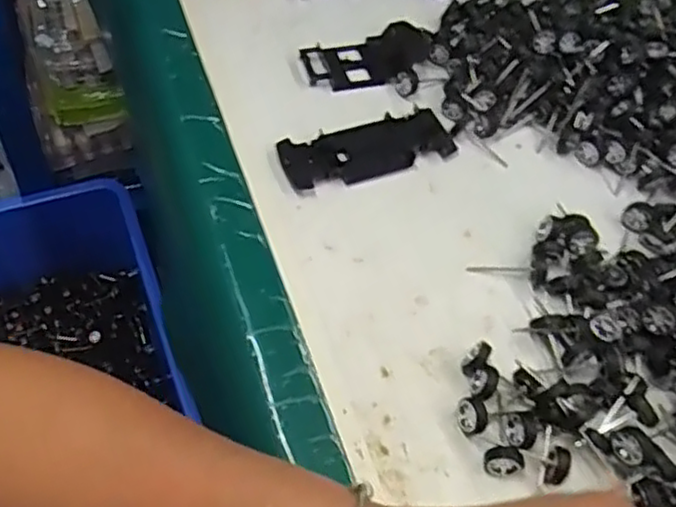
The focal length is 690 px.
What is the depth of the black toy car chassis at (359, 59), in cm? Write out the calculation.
Endpoints: (307, 77), (433, 41)
True size ≈ 10.1 cm
Size in the image = √((433 - 307)² + (77 - 41)²) = 131 px
Distance from the camera = focal length × true size / size in the image = 690 × 10.1 / 131 = 53.2 cm
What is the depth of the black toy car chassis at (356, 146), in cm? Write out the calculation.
Endpoints: (282, 171), (450, 134)
True size ≈ 12.1 cm
Size in the image = √((450 - 282)² + (171 - 134)²) = 172 px
Distance from the camera = focal length × true size / size in the image = 690 × 12.1 / 172 = 48.5 cm
